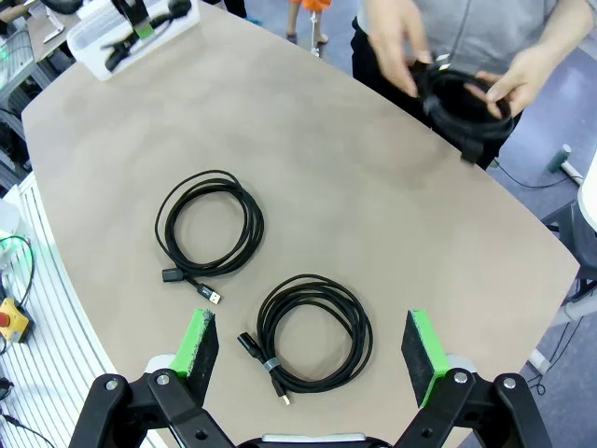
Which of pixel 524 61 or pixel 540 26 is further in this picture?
pixel 540 26

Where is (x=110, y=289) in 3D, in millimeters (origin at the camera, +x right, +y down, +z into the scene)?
(-286, 86, 448)

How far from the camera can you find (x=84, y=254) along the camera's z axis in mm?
477

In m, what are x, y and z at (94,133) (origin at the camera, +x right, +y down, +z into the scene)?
(-0.424, -0.204, 0.584)

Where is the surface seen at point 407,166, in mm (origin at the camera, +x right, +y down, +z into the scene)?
(158, -98, 476)

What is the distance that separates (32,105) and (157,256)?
27.89 inches

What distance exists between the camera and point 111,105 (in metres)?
0.613

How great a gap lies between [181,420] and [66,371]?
27.54 inches

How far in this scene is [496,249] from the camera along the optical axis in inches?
16.25

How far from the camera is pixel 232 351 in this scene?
1.308ft

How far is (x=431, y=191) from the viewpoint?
45.6cm

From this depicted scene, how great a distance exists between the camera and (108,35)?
0.550 meters

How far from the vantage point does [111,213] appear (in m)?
0.501

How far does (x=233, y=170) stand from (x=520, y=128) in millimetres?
1730

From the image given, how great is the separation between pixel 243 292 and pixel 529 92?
1.538 feet

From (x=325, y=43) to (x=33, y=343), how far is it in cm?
212.7

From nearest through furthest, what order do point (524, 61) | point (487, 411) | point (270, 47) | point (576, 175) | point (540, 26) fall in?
point (487, 411) → point (524, 61) → point (540, 26) → point (270, 47) → point (576, 175)

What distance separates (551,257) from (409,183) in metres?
0.247

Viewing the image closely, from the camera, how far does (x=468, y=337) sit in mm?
374

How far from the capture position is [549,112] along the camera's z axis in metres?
1.546

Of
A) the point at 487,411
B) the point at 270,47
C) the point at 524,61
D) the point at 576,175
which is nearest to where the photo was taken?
the point at 487,411

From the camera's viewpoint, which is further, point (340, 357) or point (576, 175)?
point (576, 175)

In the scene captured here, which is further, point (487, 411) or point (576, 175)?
point (576, 175)
